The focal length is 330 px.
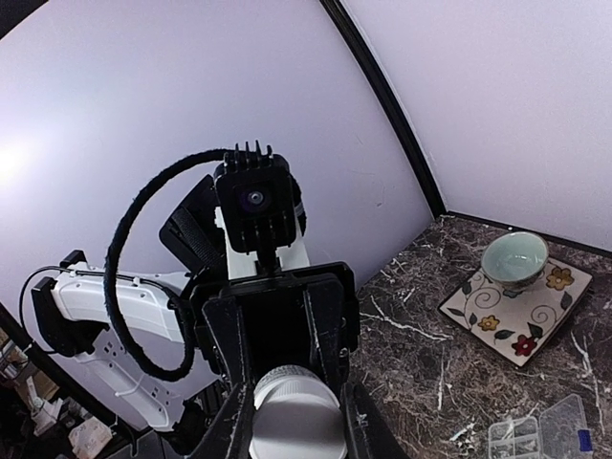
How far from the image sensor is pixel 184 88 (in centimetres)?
58.5

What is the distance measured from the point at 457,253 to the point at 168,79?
696 millimetres

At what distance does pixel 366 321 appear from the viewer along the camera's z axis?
0.64 metres

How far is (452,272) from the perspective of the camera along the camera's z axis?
0.61m

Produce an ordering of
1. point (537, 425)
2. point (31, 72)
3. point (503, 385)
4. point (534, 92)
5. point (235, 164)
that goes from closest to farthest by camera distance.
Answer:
point (235, 164) < point (537, 425) < point (503, 385) < point (534, 92) < point (31, 72)

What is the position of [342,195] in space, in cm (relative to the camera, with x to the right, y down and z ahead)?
(10.5, -8.0, 74.8)

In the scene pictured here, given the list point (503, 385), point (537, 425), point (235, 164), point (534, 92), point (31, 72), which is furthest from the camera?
point (31, 72)

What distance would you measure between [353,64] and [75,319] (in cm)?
74.2

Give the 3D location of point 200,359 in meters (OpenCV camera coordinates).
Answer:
(-0.228, 0.303, 0.709)

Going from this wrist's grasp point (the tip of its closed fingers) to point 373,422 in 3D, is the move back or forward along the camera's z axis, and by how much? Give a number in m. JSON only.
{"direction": "back", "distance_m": 0.025}

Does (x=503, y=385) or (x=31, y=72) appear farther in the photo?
(x=31, y=72)

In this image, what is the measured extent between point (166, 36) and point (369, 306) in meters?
0.70

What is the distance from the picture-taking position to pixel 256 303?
176 mm

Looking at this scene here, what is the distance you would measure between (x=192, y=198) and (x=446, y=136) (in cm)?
61.1

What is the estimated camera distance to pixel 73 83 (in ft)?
1.64

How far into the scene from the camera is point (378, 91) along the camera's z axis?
715 mm

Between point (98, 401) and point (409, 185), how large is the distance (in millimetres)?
957

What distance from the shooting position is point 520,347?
37.9 cm

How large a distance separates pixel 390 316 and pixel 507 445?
0.35 meters

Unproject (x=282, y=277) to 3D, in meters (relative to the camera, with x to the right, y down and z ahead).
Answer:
(-0.009, 0.028, 0.191)

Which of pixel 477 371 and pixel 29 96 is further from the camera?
pixel 29 96

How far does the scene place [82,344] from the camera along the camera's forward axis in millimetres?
353

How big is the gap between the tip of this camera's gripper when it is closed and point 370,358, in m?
0.51

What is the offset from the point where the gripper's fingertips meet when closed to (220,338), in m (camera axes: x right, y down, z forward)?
(-0.038, 0.001, 0.057)

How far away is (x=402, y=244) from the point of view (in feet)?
2.73

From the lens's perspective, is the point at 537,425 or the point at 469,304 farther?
the point at 469,304

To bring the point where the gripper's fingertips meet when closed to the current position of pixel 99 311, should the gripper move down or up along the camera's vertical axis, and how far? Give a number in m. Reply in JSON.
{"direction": "down", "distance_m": 0.039}
